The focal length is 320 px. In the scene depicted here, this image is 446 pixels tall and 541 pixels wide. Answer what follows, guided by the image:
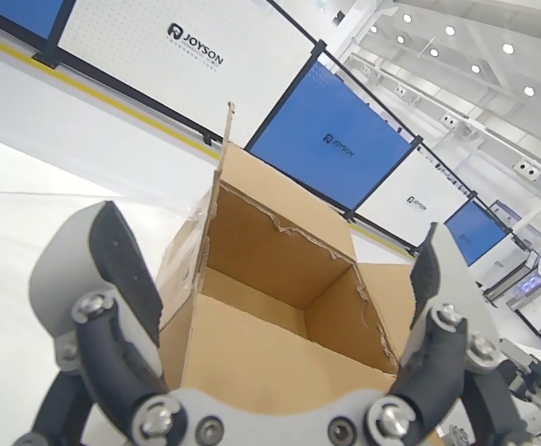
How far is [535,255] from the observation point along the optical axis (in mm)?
5036

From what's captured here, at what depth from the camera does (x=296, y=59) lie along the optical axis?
231.6 centimetres

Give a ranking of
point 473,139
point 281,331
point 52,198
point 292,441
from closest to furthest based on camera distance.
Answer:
point 292,441, point 281,331, point 52,198, point 473,139

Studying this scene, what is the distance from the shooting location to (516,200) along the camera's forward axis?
24.055ft

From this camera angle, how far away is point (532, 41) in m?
6.990

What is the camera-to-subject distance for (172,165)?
2.027m

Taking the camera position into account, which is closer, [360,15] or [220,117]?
[220,117]

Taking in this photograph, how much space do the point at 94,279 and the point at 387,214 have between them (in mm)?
3806

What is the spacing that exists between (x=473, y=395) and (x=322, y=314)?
509mm

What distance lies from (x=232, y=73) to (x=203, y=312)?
7.674 ft

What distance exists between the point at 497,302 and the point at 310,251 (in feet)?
21.871

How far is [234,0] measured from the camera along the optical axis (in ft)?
6.493

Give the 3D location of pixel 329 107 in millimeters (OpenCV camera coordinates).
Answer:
(505, -982, 2628)

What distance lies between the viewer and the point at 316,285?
60.6 cm

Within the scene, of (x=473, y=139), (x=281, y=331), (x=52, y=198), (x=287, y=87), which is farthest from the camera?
(x=473, y=139)

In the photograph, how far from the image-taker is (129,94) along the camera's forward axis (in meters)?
2.214

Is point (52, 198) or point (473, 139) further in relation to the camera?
point (473, 139)

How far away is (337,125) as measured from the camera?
2761 mm

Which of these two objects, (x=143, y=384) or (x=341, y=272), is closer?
(x=143, y=384)

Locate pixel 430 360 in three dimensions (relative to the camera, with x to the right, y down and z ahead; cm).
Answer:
(4.7, 4.1, 9.3)

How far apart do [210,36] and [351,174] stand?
5.907 ft

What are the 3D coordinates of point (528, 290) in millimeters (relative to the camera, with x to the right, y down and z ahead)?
(4799, 1270, 5655)

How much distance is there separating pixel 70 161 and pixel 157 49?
108.3 centimetres
